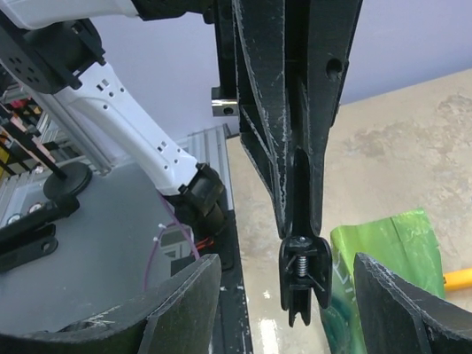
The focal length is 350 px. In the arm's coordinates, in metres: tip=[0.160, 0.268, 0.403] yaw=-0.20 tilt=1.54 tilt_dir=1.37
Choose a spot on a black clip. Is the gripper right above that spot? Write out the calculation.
Black clip: pixel (305, 259)
Going straight down, the gripper lands at: (291, 276)
Gap right in the picture ≈ 0.007 m
Gap up in the picture ≈ 0.006 m
Picture right, in the arm's axes = (cos(yaw), sin(yaw)) = (cos(-0.20), sin(-0.20)) = (0.980, -0.199)
Picture up, in the arm's axes = (-sin(yaw), cos(yaw)) = (0.199, 0.980)
Move = gap right · picture right + gap up · picture up = 0.007 · (0.980, -0.199) + 0.006 · (0.199, 0.980) = (0.008, 0.004) m
Goal = tip + move = (0.160, 0.268) + (0.008, 0.004) = (0.168, 0.272) m
Length of the move = √(0.008² + 0.004²) = 0.009 m
Lined up (within 0.02 m)? 0.009 < 0.02, so yes
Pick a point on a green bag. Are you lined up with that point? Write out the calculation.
Green bag: pixel (400, 241)
Going straight down, the gripper lands at: (291, 276)
Gap right in the picture ≈ 0.084 m
Gap up in the picture ≈ 0.132 m
Picture right, in the arm's axes = (cos(yaw), sin(yaw)) = (cos(-0.20), sin(-0.20)) = (0.980, -0.199)
Picture up, in the arm's axes = (-sin(yaw), cos(yaw)) = (0.199, 0.980)
Move = gap right · picture right + gap up · picture up = 0.084 · (0.980, -0.199) + 0.132 · (0.199, 0.980) = (0.109, 0.113) m
Goal = tip + move = (0.160, 0.268) + (0.109, 0.113) = (0.269, 0.381) m
Length of the move = √(0.109² + 0.113²) = 0.157 m
Lined up (within 0.02 m)? 0.157 ≥ 0.02, so no
